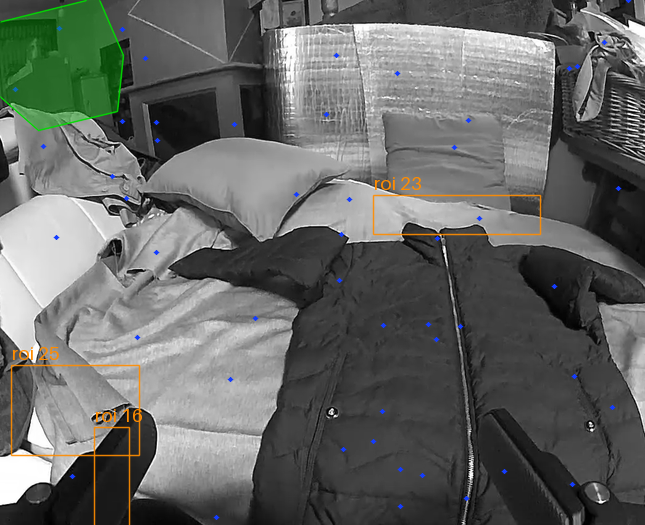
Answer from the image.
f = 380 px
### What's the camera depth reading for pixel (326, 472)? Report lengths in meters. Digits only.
0.336

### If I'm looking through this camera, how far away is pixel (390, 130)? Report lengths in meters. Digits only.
1.201

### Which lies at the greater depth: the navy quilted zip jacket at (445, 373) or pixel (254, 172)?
pixel (254, 172)

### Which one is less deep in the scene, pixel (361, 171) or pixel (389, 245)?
pixel (389, 245)

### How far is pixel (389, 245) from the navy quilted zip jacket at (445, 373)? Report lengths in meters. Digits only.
0.346

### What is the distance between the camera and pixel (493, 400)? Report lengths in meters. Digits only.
0.376

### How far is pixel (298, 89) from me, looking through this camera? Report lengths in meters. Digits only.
1.240

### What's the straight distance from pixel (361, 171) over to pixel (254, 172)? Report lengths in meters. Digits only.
0.624

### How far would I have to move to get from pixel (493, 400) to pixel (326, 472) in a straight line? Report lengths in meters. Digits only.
0.203

